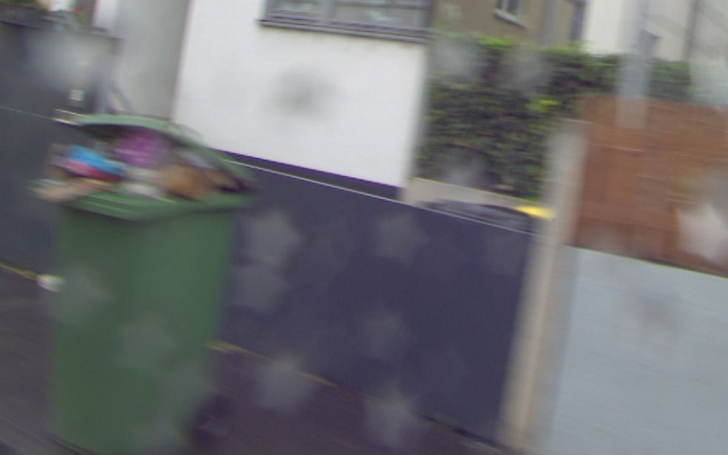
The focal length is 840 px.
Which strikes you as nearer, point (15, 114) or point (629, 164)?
point (629, 164)

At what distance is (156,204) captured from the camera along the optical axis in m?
3.28

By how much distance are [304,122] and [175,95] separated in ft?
9.78

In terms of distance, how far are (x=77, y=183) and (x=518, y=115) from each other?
352 centimetres

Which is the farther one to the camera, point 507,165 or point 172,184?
point 507,165

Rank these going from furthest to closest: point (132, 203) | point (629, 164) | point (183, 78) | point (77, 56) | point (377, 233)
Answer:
point (183, 78) > point (77, 56) > point (377, 233) > point (629, 164) > point (132, 203)

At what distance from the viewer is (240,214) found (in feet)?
11.9

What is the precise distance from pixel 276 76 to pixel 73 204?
4486 mm

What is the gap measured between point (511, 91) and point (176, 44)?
4922 mm

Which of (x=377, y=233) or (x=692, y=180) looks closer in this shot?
(x=692, y=180)

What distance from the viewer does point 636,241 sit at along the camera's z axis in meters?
3.46

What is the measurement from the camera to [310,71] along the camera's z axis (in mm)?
7431

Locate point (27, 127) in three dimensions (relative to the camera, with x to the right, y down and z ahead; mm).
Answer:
(-2362, -708, 6427)

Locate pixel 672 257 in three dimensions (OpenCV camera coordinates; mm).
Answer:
(1271, 125, 3368)

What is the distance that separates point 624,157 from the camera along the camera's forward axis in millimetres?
3523

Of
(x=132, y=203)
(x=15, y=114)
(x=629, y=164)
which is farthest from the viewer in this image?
(x=15, y=114)

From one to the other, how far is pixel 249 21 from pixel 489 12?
8.98 meters

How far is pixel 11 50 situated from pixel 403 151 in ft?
12.3

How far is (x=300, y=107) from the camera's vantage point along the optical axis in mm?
7493

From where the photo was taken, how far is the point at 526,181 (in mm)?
6136

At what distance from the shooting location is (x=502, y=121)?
6.22 m

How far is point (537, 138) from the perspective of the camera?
607 centimetres

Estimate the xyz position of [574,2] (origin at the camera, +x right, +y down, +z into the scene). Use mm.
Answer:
(2174, -2237, 8382)
